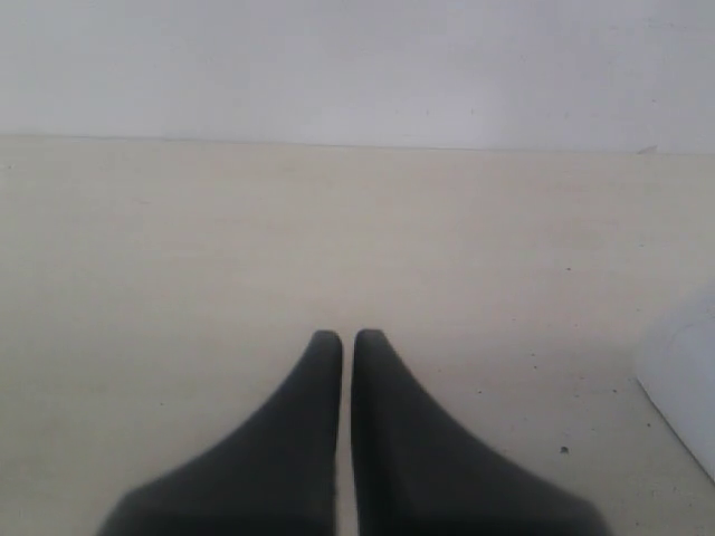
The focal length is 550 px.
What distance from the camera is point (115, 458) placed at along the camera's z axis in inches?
12.37

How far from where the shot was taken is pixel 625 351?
15.79 inches

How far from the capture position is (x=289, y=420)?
0.078 metres

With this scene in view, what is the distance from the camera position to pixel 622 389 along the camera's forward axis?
37.0cm

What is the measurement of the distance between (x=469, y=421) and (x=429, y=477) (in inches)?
11.83

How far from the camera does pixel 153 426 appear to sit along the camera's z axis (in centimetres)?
33.3

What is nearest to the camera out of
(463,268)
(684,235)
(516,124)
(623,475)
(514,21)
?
(623,475)

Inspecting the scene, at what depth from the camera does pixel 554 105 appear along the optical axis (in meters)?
0.676

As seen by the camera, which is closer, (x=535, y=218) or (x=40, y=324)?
(x=40, y=324)

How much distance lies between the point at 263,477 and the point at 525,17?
647 millimetres

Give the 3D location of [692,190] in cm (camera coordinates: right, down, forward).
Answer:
(38.4, -6.0, 63.3)

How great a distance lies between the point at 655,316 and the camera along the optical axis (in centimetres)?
43.6

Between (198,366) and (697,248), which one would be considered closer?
(198,366)

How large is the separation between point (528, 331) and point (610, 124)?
0.399 metres

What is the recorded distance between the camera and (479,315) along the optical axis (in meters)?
0.431

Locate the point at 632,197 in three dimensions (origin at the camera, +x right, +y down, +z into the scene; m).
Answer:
(0.308, -0.051, 0.615)

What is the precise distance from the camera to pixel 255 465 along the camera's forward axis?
0.212 ft

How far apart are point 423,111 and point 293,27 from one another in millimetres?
182

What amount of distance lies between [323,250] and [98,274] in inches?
7.39

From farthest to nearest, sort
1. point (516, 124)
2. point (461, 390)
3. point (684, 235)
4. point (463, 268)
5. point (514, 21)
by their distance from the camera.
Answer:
1. point (516, 124)
2. point (514, 21)
3. point (684, 235)
4. point (463, 268)
5. point (461, 390)

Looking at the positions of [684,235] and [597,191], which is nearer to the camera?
[684,235]

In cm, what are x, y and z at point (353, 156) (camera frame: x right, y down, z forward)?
(-0.2, -10.6, 67.5)

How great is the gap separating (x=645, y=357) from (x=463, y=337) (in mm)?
124
